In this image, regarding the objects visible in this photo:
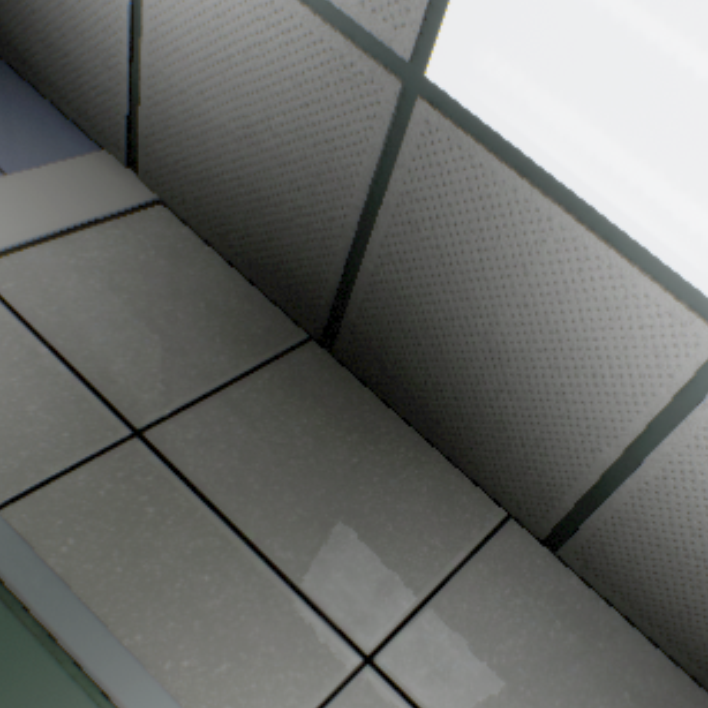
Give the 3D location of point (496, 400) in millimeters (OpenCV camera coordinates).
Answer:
(427, 142, 2125)

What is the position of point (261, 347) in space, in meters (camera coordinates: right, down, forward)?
(-0.29, -0.01, 2.54)

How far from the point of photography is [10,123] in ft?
9.74

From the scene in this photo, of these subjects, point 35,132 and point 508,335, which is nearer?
point 508,335

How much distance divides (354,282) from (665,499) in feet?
3.73

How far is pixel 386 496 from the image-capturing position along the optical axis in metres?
2.25

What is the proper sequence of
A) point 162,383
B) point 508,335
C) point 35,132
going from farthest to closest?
1. point 35,132
2. point 162,383
3. point 508,335

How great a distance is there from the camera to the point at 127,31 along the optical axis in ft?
8.45

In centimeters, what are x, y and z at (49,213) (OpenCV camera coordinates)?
(-98, -44, 267)

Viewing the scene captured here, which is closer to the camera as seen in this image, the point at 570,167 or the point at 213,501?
the point at 570,167

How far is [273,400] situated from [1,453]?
29.9 inches

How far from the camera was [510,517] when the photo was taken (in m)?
2.31

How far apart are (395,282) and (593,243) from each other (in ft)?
2.19

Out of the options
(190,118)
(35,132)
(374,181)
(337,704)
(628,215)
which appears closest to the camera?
(628,215)

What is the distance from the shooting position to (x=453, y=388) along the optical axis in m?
2.23

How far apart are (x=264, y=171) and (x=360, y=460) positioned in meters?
0.94

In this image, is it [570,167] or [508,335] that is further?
[508,335]

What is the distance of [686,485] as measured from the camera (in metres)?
1.79

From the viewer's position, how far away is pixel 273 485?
2184mm

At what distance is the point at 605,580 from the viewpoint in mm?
2117

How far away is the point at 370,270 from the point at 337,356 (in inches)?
15.5

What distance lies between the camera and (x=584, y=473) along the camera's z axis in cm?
201

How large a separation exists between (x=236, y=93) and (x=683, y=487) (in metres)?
1.71
